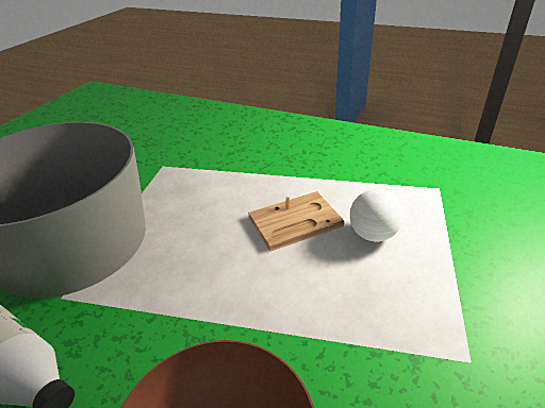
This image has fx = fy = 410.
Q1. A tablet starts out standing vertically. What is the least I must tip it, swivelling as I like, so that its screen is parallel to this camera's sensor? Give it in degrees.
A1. 38°

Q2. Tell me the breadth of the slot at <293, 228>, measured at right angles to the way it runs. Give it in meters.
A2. 0.019 m

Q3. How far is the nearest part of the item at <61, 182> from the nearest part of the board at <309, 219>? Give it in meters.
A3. 0.142 m

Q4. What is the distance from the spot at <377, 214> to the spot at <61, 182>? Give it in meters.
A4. 0.459 m

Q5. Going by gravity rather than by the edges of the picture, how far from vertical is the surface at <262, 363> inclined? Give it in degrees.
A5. 20°

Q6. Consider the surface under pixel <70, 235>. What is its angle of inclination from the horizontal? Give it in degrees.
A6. 84°

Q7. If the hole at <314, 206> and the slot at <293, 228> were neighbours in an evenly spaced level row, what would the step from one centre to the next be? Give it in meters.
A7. 0.055 m

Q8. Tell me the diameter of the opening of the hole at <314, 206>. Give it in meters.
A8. 0.020 m

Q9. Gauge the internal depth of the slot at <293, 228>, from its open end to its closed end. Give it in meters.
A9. 0.004 m

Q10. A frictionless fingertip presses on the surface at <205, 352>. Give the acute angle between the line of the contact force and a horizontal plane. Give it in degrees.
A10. 13°

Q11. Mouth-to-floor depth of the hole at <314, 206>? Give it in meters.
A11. 0.004 m

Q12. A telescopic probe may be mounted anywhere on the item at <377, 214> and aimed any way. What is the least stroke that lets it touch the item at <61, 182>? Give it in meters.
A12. 0.270 m

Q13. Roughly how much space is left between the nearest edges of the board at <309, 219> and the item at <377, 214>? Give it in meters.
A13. 0.014 m

